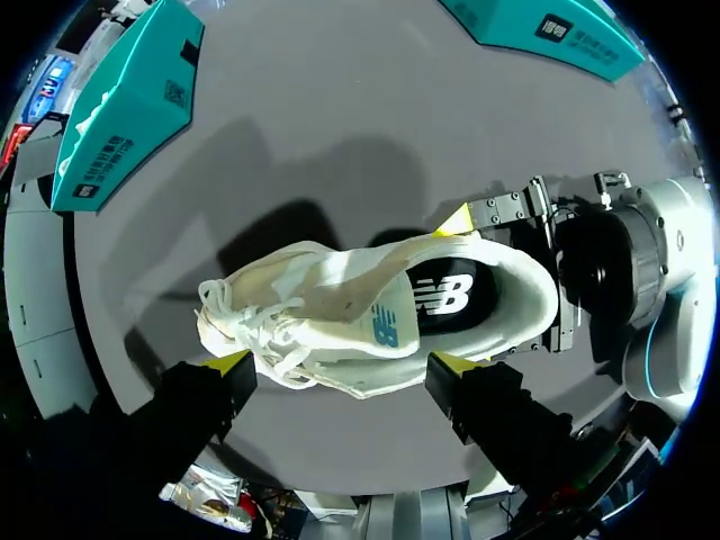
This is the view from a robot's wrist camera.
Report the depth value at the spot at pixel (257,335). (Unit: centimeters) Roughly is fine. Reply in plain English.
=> The spot at pixel (257,335) sits 14 centimeters from the camera.
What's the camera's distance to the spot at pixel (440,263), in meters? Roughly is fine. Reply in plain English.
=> In this image, the depth of the spot at pixel (440,263) is roughly 0.17 meters.
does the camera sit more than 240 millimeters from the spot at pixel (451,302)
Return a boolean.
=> false
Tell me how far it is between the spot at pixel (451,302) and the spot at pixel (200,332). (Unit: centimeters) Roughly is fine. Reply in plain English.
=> The estimated distance from the spot at pixel (200,332) to the spot at pixel (451,302) is 22 centimeters.
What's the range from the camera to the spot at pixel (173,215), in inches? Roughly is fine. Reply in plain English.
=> The estimated depth of the spot at pixel (173,215) from the camera is 10 inches.
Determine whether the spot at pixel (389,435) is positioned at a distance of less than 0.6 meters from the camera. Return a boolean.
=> true
